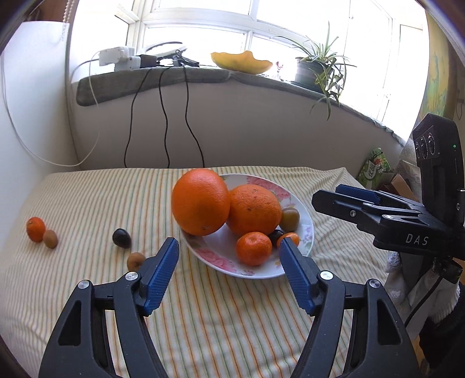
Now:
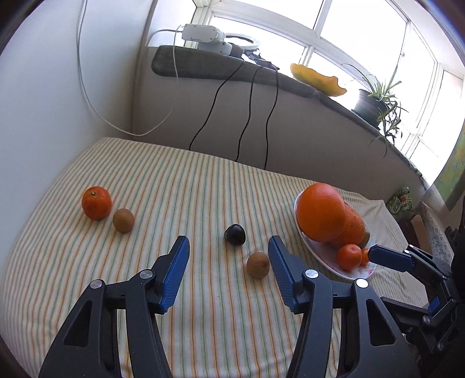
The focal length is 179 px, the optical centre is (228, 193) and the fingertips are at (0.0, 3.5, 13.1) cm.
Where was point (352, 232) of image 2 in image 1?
[252, 217]
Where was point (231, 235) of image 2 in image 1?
[115, 239]
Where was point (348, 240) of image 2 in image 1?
[249, 228]
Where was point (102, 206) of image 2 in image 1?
[37, 231]
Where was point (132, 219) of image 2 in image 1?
[55, 237]
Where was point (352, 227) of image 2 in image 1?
[250, 211]
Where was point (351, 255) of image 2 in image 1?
[248, 247]
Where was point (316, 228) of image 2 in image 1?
[185, 219]
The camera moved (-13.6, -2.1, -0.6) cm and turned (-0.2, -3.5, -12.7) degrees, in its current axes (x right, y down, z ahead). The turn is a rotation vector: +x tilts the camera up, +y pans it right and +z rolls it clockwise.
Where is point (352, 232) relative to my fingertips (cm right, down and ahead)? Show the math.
Same point in image 1: (252, 217)
Lens distortion: too large to triangulate
Estimated depth ≈ 19.6 cm
Right of the camera ≈ 16.8 cm
Down from the camera ≈ 5.4 cm
From the fingertips = (right, down, depth) − fingertips = (16.8, 5.4, 19.6) − (0.0, 3.5, 13.1) = (16.8, 1.9, 6.5) cm
If I closed now, would that point be between the fingertips? no
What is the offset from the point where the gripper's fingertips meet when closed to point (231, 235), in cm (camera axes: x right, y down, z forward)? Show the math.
Same point in image 1: (115, 239)
Lens distortion: too large to triangulate
Estimated depth ≈ 19.2 cm
Right of the camera = (x − centre x) × depth ÷ focal length = (231 − 228) × 19.2 ÷ 179 = 0.3 cm
Down from the camera = (y − centre y) × depth ÷ focal length = (235 − 193) × 19.2 ÷ 179 = 4.5 cm
From the fingertips = (right, down, depth) − fingertips = (0.3, 4.5, 19.2) − (0.0, 3.5, 13.1) = (0.3, 1.0, 6.1) cm
If I closed now, would that point be between the fingertips? no
